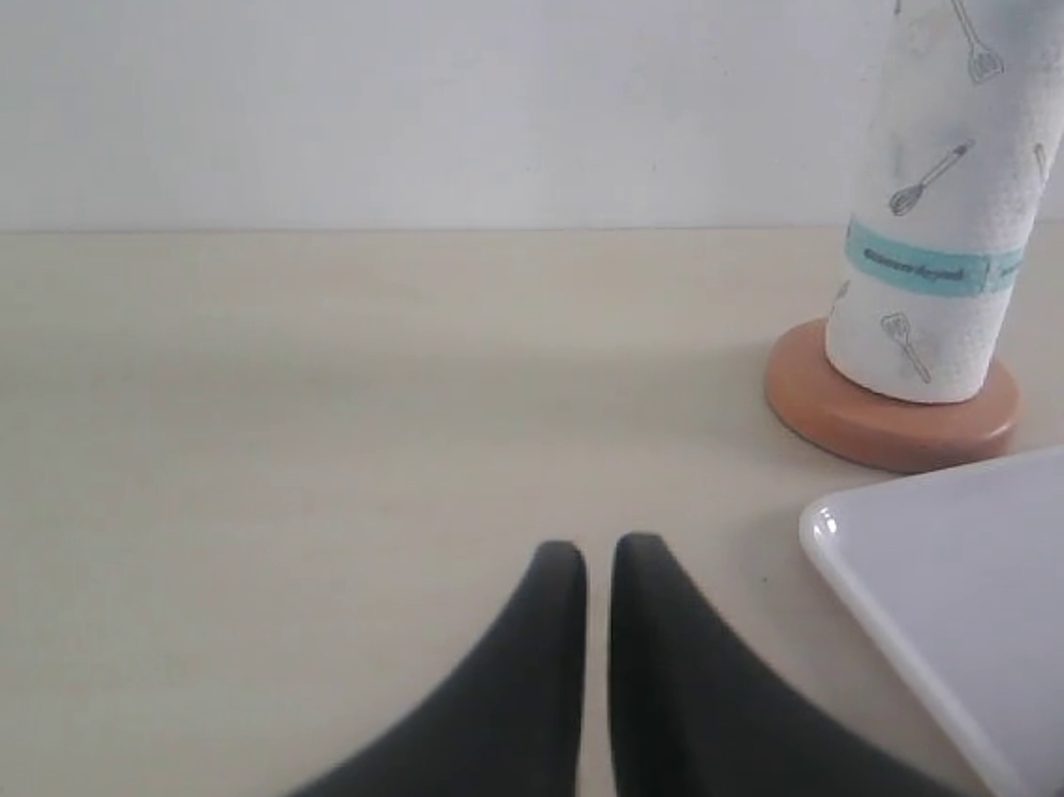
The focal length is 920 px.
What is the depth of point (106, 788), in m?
0.290
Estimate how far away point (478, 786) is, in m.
0.061
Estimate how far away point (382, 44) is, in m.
0.595
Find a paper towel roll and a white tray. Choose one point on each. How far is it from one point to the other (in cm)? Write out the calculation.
Paper towel roll: pixel (984, 64), depth ≈ 34.7 cm
White tray: pixel (1025, 587), depth ≈ 37.7 cm
Offset in the image plane ≈ 20.2 cm
Depth offset = 37.7 - 34.7 = 3.0 cm
Distance = sqrt(offset in the image plane^2 + depth offset^2) = sqrt(20.2^2 + 3.0^2) = 20.4 cm
